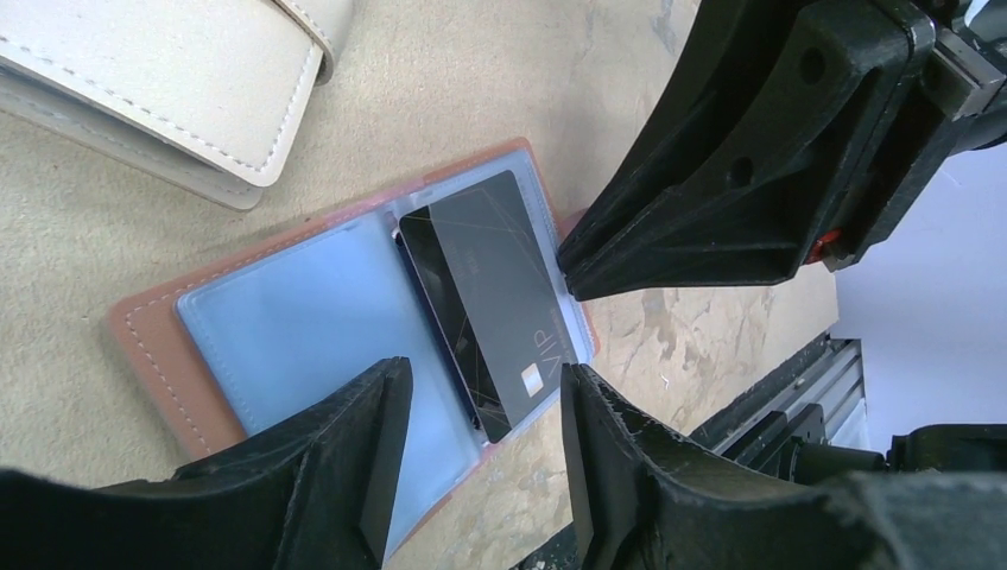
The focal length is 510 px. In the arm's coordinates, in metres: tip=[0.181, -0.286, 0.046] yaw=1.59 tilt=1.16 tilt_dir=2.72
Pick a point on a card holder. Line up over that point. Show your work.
Card holder: at (297, 321)
Spot straight below the gripper: (430, 370)
Gap right in the image ≈ -0.045 m
Gap up in the image ≈ 0.014 m
Image right, in the arm's axes = (cos(yaw), sin(yaw)) = (cos(1.59), sin(1.59)) = (-0.019, 1.000)
Image up, in the arm's axes = (-sin(yaw), cos(yaw)) = (-1.000, -0.019)
Move = gap right · image right + gap up · image up = -0.045 · (-0.019, 1.000) + 0.014 · (-1.000, -0.019) = (-0.013, -0.045) m
New position = tip + move = (0.181, -0.286) + (-0.013, -0.045) = (0.168, -0.331) m
Length of the move = √((-0.013)² + (-0.045)²) = 0.047 m
Lined up before moving (within 0.02 m)? 0.047 ≥ 0.02, so no
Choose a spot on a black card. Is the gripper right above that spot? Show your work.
Black card: at (493, 297)
Spot straight below the gripper: (430, 370)
Gap right in the image ≈ 0.022 m
Gap up in the image ≈ 0.026 m
Image right, in the arm's axes = (cos(yaw), sin(yaw)) = (cos(1.59), sin(1.59)) = (-0.019, 1.000)
Image up, in the arm's axes = (-sin(yaw), cos(yaw)) = (-1.000, -0.019)
Move = gap right · image right + gap up · image up = 0.022 · (-0.019, 1.000) + 0.026 · (-1.000, -0.019) = (-0.026, 0.022) m
New position = tip + move = (0.181, -0.286) + (-0.026, 0.022) = (0.155, -0.264) m
Length of the move = √((-0.026)² + 0.022²) = 0.034 m
Lined up (within 0.02 m)? 0.034 ≥ 0.02, so no
